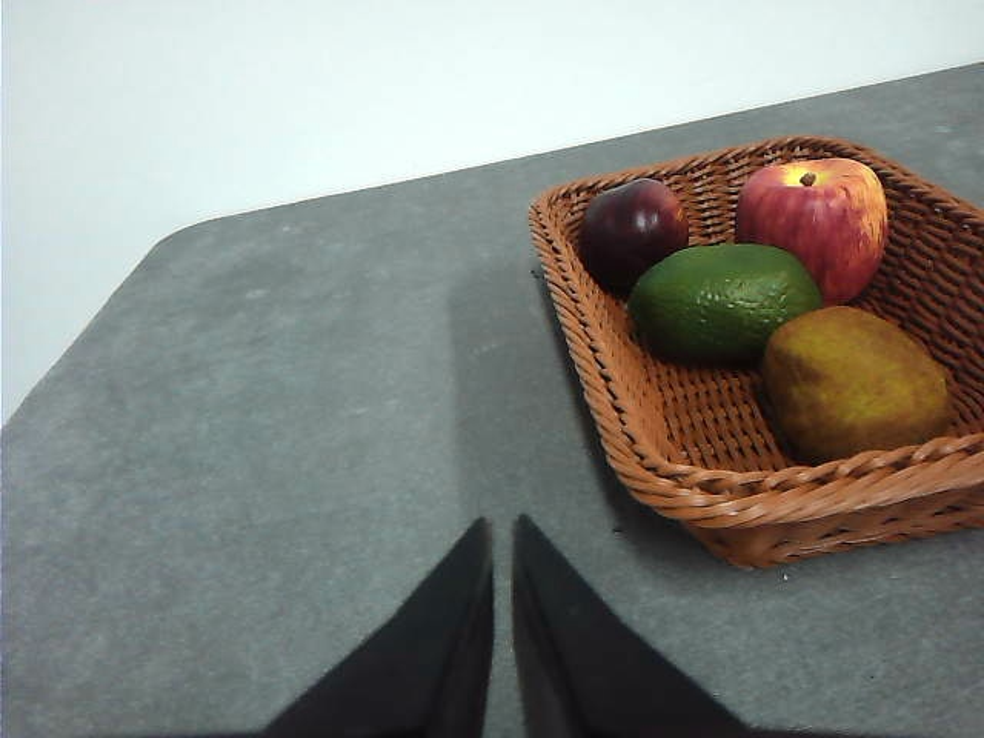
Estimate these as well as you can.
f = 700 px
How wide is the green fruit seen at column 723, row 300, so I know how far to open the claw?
2.2 in
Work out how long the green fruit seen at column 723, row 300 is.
3.4 in
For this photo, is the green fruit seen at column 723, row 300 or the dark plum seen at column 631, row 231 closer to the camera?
the green fruit
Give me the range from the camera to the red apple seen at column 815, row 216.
12.8 in
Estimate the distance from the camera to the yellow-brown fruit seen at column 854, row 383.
9.7 in
